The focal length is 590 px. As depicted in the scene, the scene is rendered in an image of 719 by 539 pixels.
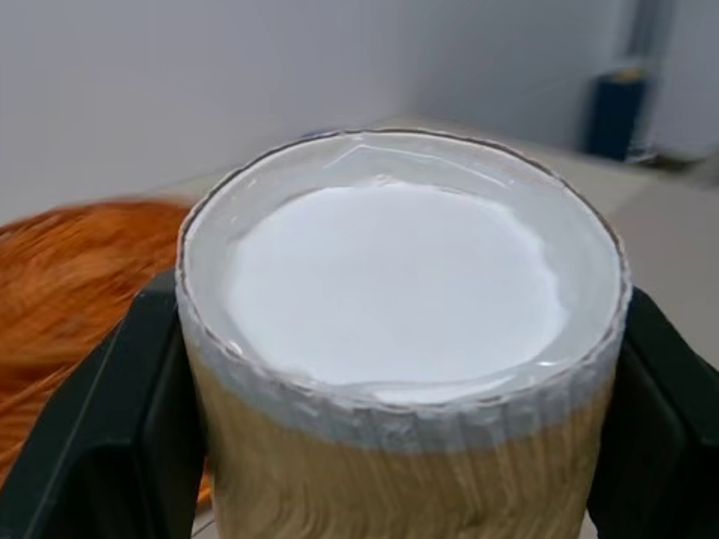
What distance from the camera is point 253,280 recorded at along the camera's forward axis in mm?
73

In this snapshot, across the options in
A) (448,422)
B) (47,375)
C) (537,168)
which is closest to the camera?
(448,422)

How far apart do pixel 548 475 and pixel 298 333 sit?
3.1cm

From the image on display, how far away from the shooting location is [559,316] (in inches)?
2.78

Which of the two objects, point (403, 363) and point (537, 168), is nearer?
point (403, 363)

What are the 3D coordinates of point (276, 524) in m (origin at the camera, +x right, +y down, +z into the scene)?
(-0.010, 0.029, 0.069)

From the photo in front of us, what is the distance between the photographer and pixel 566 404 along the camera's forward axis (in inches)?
2.47

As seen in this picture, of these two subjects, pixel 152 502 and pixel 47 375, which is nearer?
pixel 152 502

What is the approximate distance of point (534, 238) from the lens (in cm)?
8.2

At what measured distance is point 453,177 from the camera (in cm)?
8.8

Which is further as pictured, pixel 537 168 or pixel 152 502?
pixel 537 168

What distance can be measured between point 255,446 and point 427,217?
0.04 meters

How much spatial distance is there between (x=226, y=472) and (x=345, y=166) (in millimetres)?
45

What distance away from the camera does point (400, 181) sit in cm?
8.9

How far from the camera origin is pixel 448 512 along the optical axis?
63 millimetres

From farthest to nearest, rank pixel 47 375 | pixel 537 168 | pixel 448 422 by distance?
pixel 47 375, pixel 537 168, pixel 448 422

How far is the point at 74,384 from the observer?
0.211 ft

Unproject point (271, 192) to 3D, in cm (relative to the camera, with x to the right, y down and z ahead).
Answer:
(-1.3, -1.1, 8.5)

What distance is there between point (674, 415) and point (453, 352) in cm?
2.4

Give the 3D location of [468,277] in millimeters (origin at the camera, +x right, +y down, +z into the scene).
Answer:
(14, 1, 76)

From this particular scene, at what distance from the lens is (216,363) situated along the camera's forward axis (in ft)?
0.21
